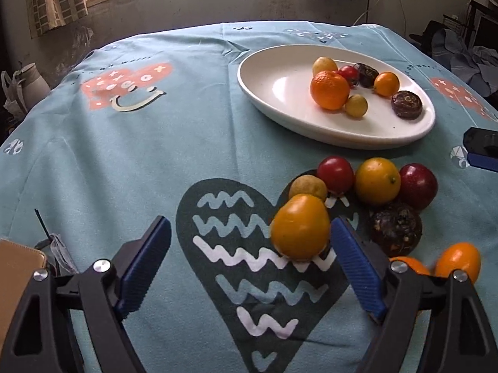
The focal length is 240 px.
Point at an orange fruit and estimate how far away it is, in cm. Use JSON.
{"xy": [301, 226], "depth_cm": 12.7}
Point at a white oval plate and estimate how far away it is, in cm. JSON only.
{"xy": [281, 91], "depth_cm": 29.1}
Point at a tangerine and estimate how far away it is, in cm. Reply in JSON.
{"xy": [329, 90], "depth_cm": 23.9}
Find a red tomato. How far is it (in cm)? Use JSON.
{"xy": [336, 174], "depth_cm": 17.1}
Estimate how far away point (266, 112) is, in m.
0.22
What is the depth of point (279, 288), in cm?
12.7
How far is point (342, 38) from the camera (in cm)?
44.9
